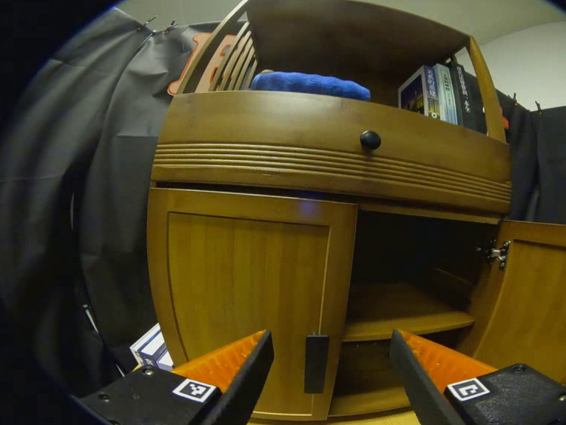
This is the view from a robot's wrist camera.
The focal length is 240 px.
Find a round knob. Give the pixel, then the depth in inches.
(369,140), 9 in
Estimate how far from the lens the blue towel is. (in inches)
11
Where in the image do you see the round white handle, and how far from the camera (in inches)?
Not found.
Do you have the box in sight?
Yes.
